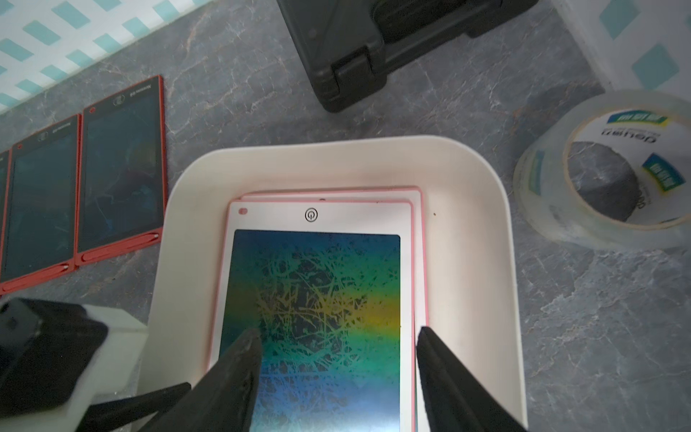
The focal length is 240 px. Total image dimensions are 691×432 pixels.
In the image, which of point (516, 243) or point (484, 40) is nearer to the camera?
point (516, 243)

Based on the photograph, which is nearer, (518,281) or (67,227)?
(518,281)

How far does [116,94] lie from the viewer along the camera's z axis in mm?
356

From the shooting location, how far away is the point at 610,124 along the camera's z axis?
184mm

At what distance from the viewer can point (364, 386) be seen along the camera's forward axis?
0.660ft

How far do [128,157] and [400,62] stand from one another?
1.196 feet

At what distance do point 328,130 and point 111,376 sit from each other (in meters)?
0.242

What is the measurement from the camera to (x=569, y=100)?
220mm

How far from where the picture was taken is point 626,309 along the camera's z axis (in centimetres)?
18.4

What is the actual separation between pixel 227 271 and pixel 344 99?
20.4cm

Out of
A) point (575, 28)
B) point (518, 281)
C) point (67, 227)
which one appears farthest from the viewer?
point (67, 227)

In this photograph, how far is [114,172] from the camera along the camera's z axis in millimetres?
330

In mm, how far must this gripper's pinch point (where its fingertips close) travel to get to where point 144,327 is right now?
111

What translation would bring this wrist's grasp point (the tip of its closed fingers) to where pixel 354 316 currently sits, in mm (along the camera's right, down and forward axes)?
(12, 37, 117)

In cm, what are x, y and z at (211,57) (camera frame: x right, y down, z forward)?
(-17.6, -19.5, 33.1)

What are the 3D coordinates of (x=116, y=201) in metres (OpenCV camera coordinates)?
(-0.297, -0.011, 0.320)

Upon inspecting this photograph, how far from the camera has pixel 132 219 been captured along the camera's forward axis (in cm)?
30.8

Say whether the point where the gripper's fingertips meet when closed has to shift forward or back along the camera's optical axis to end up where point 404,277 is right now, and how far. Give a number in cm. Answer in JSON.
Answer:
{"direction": "forward", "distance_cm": 11.4}

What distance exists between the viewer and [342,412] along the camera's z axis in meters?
0.201

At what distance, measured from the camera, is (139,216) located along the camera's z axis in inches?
12.06

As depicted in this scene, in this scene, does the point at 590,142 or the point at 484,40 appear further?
the point at 484,40

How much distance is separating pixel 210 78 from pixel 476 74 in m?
0.323

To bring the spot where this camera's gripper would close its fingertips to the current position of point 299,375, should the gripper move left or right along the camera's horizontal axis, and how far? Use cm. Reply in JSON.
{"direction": "left", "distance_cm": 3.6}

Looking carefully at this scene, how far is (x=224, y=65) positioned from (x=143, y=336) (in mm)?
314

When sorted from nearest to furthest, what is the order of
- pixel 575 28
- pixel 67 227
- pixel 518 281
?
pixel 518 281
pixel 575 28
pixel 67 227

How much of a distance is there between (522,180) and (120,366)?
0.293 metres

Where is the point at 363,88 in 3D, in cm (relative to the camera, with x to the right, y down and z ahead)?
(2.3, -11.3, 24.1)
